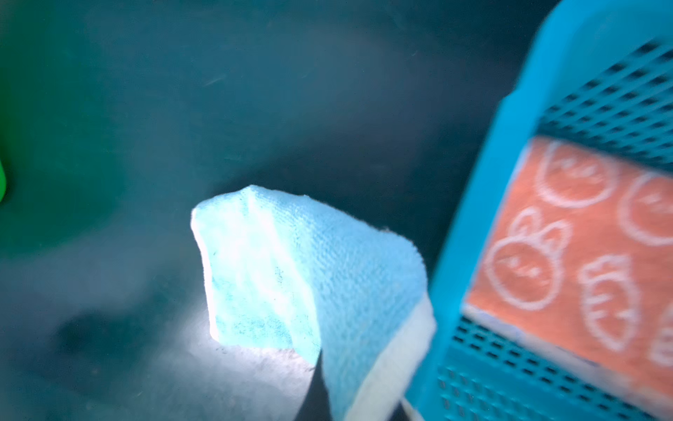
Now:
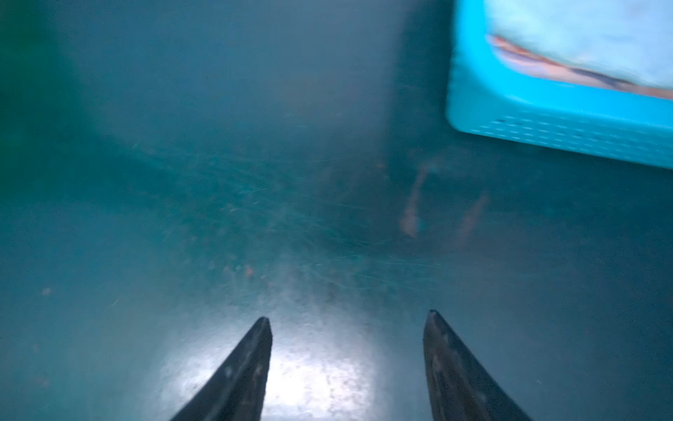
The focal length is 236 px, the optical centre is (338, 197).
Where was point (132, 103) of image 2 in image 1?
[158, 238]
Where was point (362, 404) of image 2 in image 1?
out of view
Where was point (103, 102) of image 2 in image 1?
[136, 231]
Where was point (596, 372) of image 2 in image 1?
out of view
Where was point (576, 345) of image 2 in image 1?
out of view
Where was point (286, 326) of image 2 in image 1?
out of view
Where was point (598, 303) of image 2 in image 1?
out of view
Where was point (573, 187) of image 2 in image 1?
out of view
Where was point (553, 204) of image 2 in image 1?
out of view
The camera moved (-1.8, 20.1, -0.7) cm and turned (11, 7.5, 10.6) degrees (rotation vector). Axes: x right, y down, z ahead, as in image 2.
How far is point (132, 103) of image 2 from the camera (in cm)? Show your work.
Match in image 1: (158, 238)
Lens distortion: small
Corrected for the turn = (158, 238) rotated by (-11, -7.5, -10.6) degrees = (105, 339)
Parallax in y = 339 - 103 = 236 px
Pixels from centre = 339 - 197 = 142 px
Depth = (focal length * move down - pixels from centre * move ahead) / parallax = (236 * 20.1 - 142 * (-0.7)) / 236 = (4743.6 - (-99.4)) / 236 = 4843 / 236 = 20.5 cm
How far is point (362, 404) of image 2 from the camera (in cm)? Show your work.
Match in image 1: out of view, so can't triangulate
Depth by eye ~ 17.6 cm
